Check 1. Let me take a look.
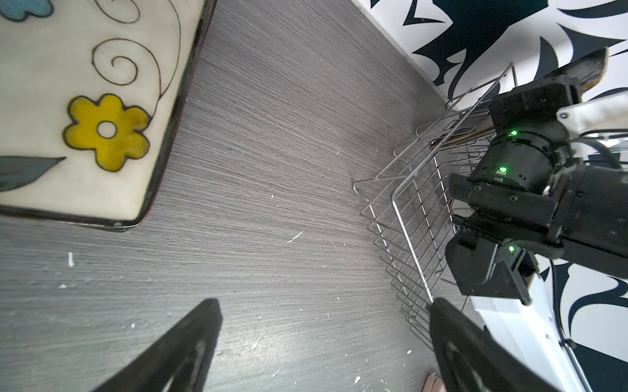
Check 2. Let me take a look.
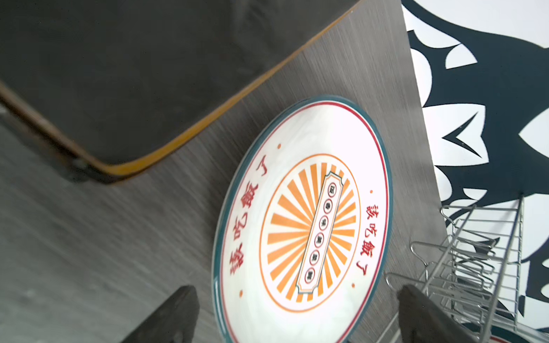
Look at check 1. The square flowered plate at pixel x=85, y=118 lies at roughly 6.0 inches from the camera.
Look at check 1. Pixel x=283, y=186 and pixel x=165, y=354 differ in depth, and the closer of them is pixel x=165, y=354.
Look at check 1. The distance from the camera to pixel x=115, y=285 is 6.9 inches.
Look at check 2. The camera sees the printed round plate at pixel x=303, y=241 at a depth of 7.5 inches.
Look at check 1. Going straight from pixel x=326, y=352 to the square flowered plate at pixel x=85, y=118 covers 13.4 inches.
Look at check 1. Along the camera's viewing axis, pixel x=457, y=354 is 3.1 inches out.
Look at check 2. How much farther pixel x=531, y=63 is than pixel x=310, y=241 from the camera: 2.5 inches.
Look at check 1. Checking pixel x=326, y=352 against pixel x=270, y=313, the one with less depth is pixel x=270, y=313.
